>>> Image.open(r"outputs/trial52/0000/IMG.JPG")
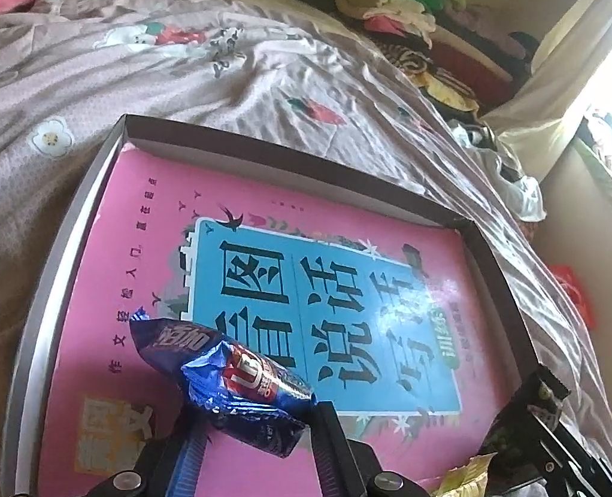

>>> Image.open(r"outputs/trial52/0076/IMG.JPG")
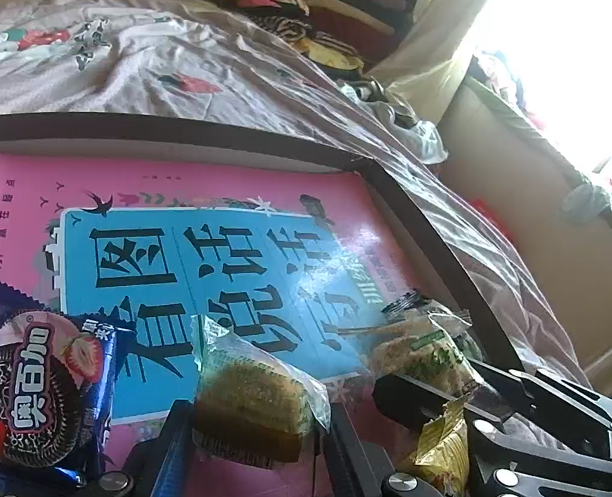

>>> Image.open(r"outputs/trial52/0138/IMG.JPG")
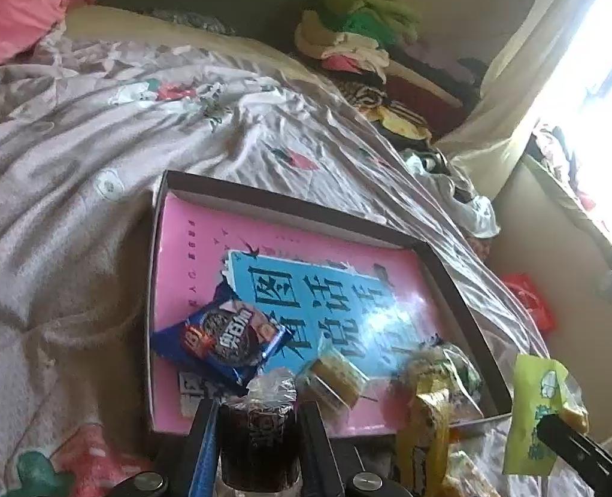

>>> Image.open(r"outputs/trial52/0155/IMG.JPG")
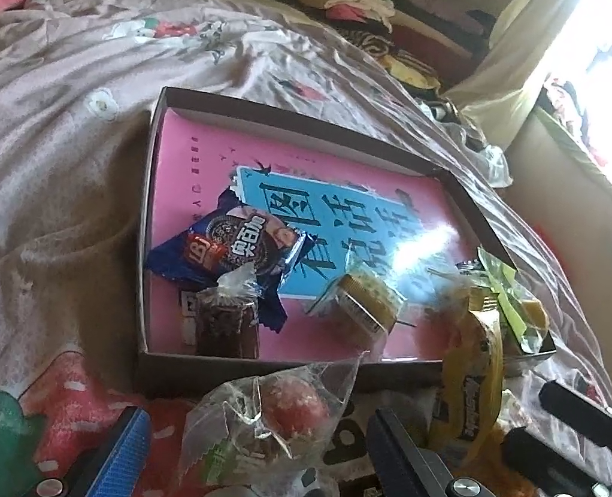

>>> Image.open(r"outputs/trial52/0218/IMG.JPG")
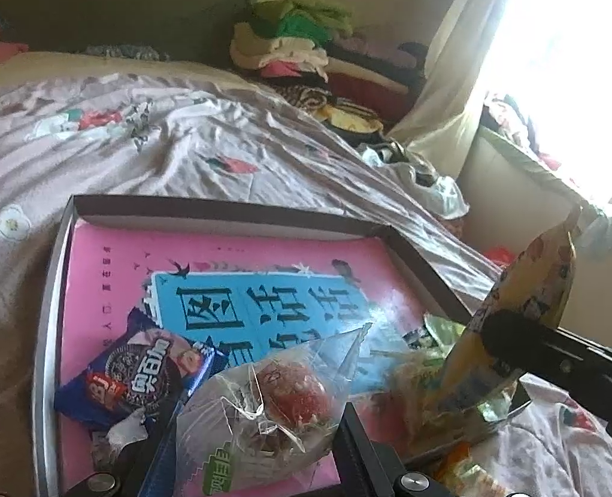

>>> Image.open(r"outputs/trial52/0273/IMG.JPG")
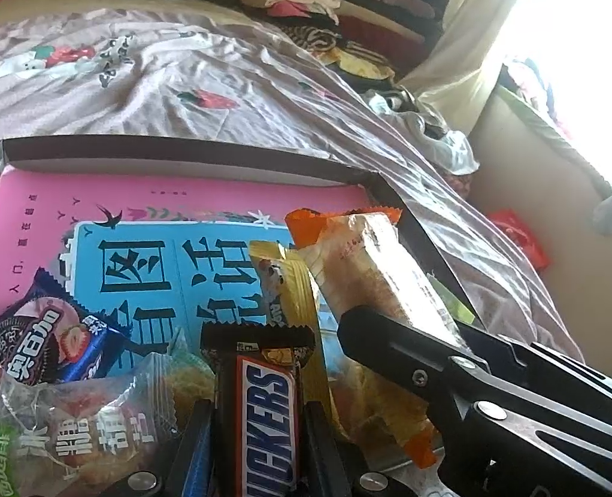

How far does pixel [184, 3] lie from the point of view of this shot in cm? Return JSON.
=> {"answer_cm": 126}
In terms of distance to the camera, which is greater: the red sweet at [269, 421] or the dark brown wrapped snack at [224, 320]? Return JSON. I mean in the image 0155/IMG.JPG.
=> {"answer": "dark brown wrapped snack"}
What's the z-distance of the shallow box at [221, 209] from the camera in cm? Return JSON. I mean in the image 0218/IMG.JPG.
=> {"answer_cm": 30}
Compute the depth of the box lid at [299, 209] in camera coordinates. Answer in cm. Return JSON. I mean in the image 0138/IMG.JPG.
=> {"answer_cm": 36}
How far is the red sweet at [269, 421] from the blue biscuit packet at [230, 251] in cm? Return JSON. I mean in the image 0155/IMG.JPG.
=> {"answer_cm": 8}
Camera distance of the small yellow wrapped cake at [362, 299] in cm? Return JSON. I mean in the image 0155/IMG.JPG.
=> {"answer_cm": 18}
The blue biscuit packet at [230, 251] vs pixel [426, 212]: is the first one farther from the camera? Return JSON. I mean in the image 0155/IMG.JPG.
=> {"answer": false}
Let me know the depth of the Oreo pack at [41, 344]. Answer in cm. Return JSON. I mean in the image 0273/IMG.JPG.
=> {"answer_cm": 11}
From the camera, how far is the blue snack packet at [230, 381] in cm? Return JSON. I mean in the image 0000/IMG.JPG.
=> {"answer_cm": 9}
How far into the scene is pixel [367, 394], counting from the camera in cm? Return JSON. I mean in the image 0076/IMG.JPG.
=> {"answer_cm": 16}
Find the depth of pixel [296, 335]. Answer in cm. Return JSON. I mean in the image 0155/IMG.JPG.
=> {"answer_cm": 18}
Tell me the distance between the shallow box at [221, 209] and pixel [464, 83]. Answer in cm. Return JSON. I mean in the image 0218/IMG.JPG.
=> {"answer_cm": 169}
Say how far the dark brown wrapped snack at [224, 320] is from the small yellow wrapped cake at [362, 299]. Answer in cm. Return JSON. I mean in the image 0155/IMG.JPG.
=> {"answer_cm": 8}
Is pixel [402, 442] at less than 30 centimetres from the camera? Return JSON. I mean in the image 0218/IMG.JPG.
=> {"answer": true}
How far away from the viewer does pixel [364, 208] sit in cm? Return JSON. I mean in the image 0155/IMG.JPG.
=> {"answer_cm": 29}
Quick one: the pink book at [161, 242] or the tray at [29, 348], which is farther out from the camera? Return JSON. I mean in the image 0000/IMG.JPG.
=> {"answer": "pink book"}
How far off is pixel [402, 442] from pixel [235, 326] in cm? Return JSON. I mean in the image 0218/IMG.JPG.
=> {"answer_cm": 12}
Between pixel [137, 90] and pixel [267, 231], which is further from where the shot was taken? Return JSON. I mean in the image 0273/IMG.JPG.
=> {"answer": "pixel [137, 90]"}
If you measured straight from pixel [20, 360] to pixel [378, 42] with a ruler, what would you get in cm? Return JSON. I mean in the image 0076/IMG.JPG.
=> {"answer_cm": 188}
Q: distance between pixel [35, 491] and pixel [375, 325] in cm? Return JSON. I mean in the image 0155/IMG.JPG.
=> {"answer_cm": 16}
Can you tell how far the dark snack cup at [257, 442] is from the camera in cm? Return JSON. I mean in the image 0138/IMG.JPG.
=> {"answer_cm": 10}
